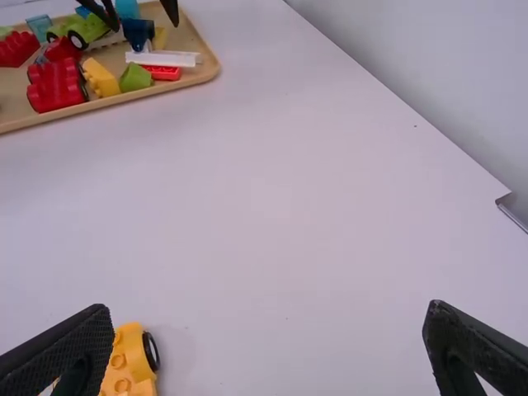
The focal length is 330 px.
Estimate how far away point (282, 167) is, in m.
0.350
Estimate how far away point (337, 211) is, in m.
0.314
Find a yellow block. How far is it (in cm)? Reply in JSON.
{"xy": [101, 80], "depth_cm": 39.7}
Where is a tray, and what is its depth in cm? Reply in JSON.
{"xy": [17, 115], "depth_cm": 39.9}
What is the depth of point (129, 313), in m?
0.254
